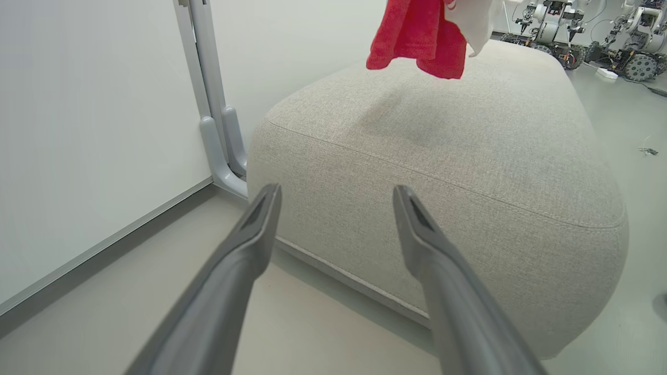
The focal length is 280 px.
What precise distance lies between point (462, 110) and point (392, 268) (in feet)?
0.860

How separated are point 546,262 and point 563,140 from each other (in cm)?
18.8

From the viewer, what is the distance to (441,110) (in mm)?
426

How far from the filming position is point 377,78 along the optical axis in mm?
533

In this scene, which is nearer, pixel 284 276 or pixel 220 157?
pixel 284 276

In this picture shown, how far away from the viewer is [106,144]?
494 millimetres

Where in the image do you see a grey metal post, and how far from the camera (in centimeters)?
(216, 111), 67.8 centimeters

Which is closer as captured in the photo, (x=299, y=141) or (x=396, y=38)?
(x=396, y=38)

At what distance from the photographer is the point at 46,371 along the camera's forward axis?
40.3cm

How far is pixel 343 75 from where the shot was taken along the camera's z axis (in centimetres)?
56.7

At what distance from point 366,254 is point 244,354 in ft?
0.910

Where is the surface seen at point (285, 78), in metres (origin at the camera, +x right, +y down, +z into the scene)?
(-0.143, -0.330, 0.847)

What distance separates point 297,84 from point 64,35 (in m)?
0.594

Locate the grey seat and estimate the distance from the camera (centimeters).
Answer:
(448, 141), 37.2 centimeters

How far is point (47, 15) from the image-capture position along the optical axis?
0.370 meters

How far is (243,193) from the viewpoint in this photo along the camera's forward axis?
2.239 feet

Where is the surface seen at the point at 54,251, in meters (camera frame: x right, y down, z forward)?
(-0.513, 0.117, 0.471)

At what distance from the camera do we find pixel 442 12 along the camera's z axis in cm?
35.3

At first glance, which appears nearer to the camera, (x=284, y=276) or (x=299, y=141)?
(x=299, y=141)
